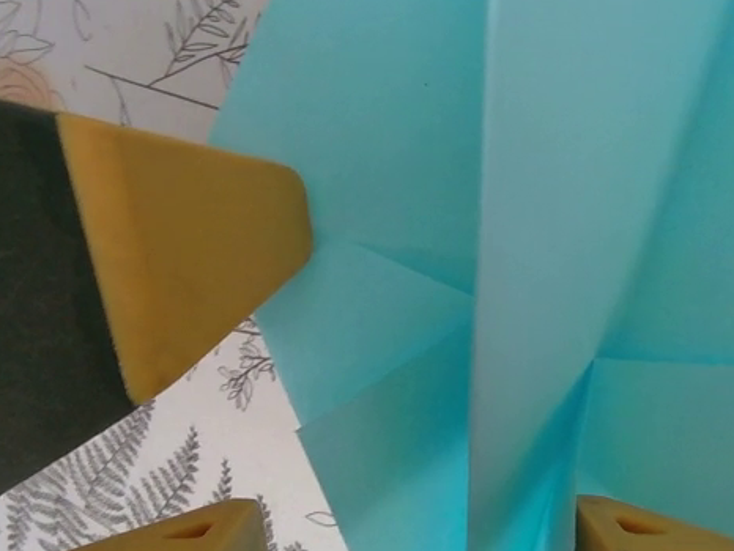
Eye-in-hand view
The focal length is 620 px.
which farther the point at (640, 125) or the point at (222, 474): The point at (222, 474).
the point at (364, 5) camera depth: 0.124 m.
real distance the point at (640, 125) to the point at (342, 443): 0.086 m.
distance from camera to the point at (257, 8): 0.137 m.
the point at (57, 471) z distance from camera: 0.194 m.
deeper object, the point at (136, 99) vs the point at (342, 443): The point at (136, 99).
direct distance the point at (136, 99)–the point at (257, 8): 0.043 m.
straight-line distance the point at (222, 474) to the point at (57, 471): 0.070 m.
